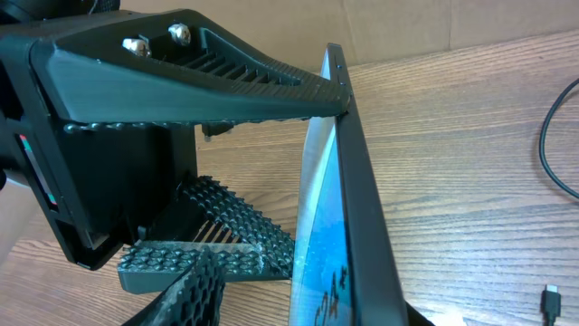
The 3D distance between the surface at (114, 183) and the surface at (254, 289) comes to 0.31m.
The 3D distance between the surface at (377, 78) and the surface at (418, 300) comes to 0.34m.
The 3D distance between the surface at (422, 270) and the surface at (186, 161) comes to 0.28m.
